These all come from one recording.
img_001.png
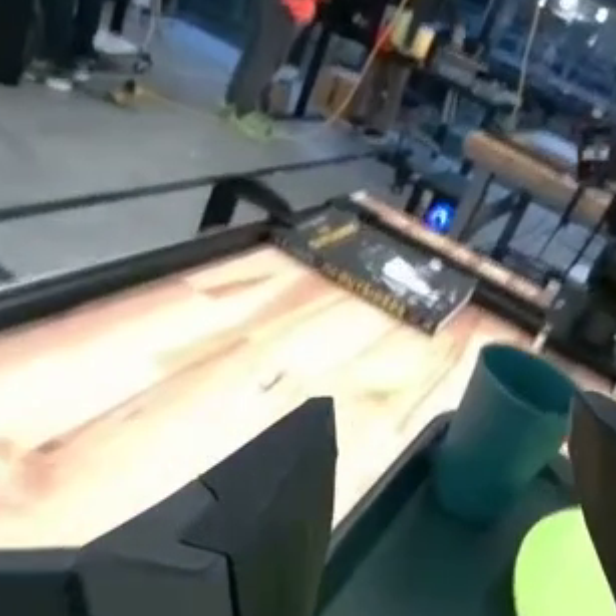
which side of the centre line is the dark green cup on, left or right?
right
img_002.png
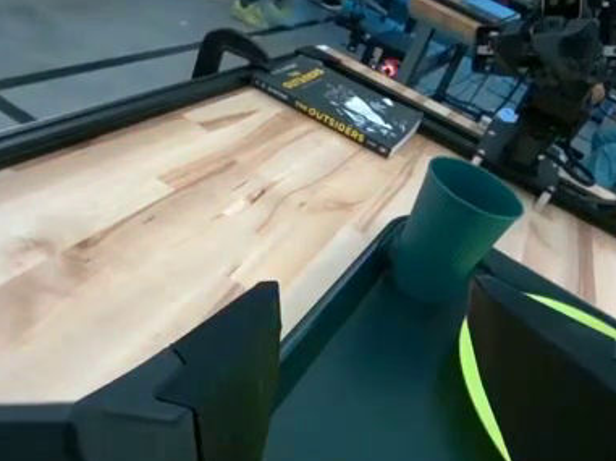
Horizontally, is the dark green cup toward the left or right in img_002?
right
